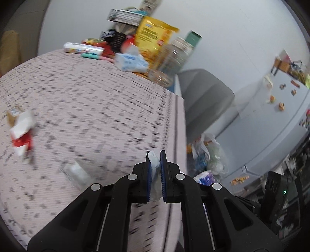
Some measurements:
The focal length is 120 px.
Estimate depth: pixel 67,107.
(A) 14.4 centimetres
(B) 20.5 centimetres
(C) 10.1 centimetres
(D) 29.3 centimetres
(B)
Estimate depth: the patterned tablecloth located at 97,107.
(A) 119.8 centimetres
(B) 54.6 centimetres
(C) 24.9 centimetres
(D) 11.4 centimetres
(C)
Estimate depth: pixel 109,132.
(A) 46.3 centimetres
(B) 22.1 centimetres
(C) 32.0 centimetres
(B)
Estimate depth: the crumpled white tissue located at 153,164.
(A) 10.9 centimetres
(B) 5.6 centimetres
(A)
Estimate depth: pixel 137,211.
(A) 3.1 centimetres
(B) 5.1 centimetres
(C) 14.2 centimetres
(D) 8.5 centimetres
(C)
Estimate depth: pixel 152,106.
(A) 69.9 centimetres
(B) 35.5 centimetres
(B)
